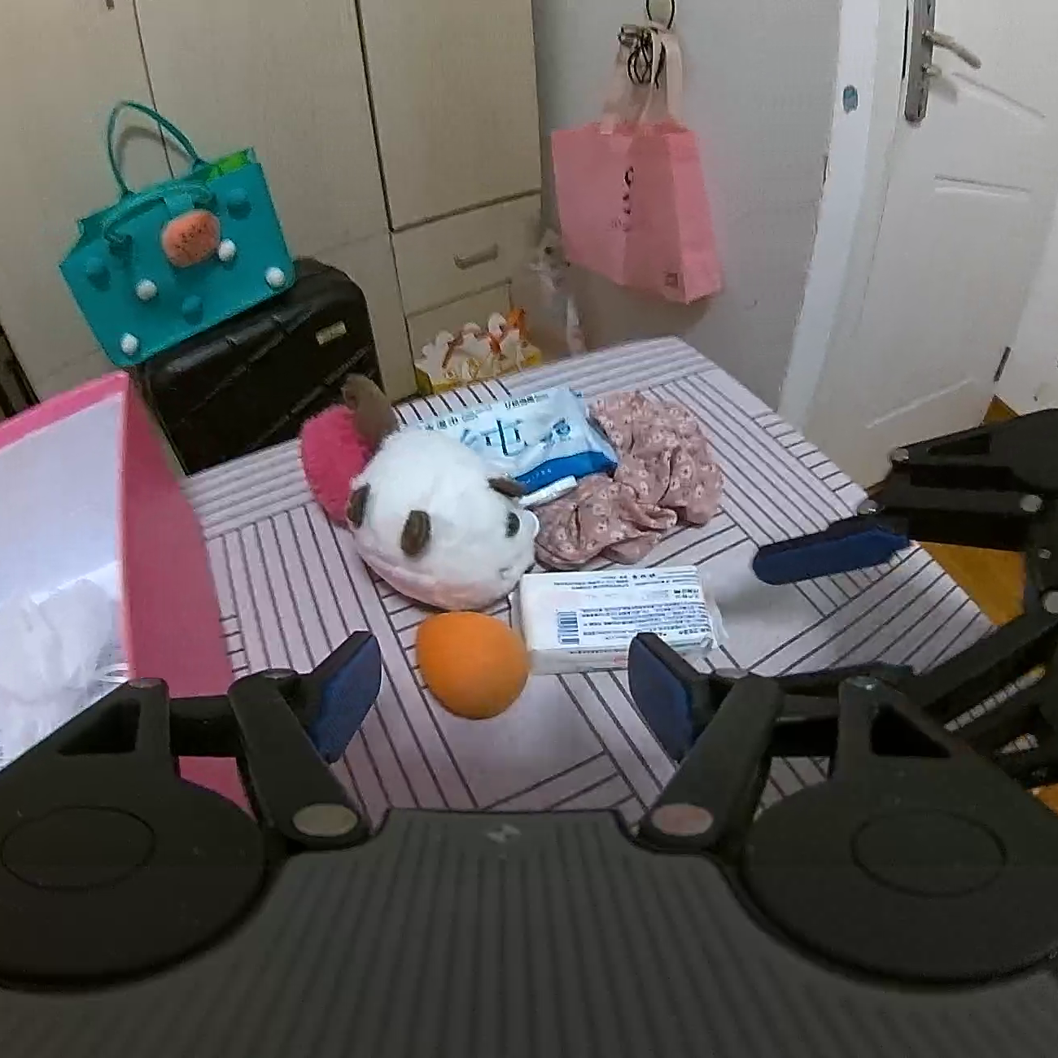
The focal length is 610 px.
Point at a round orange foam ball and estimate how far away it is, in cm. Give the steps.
Location: (472, 659)
Opposite edges: (418, 665), (528, 665)
Size in the image = 528 - 418 = 110 px
True size ≈ 4.3 cm
Depth = focal length · true size / size in the image = 610 · 4.3 / 110 = 23.8 cm
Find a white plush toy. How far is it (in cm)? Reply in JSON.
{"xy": [444, 531], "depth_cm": 23.1}
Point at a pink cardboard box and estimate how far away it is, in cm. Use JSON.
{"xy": [69, 490], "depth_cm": 26.0}
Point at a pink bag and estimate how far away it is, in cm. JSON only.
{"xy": [630, 181], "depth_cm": 83.5}
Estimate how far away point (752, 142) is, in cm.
66.3
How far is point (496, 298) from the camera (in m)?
1.267
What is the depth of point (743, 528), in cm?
30.5
